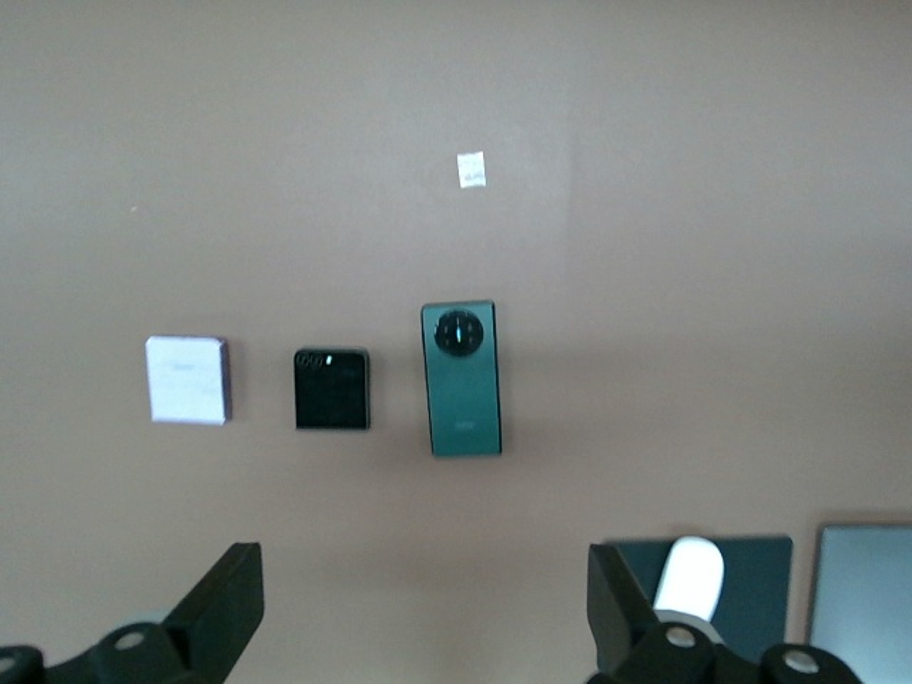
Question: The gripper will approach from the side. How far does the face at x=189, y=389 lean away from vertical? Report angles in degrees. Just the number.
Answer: 88

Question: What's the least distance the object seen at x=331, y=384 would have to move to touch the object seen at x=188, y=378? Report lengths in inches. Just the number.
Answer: 2.5

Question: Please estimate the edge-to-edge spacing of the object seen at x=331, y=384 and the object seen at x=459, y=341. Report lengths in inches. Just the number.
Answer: 2.1

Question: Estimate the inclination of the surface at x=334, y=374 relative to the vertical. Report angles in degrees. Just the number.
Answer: 89

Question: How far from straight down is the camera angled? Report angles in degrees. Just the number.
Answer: 10

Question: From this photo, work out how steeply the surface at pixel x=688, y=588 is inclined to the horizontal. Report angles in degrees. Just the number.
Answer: 5

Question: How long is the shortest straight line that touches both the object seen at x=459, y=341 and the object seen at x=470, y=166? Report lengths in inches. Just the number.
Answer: 4.2

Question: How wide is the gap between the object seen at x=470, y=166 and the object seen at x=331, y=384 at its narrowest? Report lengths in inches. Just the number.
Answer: 7.1

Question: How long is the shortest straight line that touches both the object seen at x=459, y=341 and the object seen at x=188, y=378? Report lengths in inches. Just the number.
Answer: 7.5

